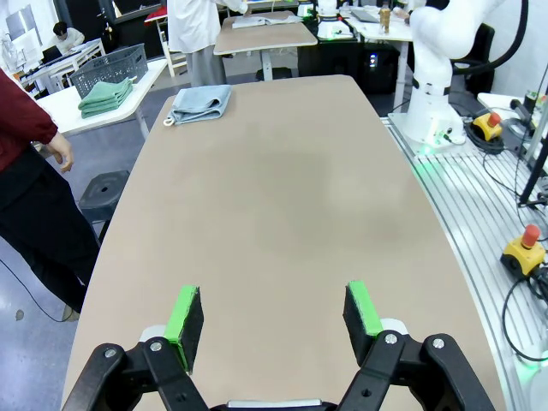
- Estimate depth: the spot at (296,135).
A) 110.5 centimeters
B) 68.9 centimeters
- B)
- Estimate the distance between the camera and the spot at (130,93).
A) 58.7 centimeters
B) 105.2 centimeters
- B)
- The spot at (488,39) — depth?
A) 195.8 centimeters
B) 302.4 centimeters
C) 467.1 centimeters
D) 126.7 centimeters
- A)
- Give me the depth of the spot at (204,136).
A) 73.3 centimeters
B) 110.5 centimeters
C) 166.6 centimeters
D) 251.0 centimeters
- A)
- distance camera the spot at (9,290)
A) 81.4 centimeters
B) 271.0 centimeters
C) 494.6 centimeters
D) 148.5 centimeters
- D)
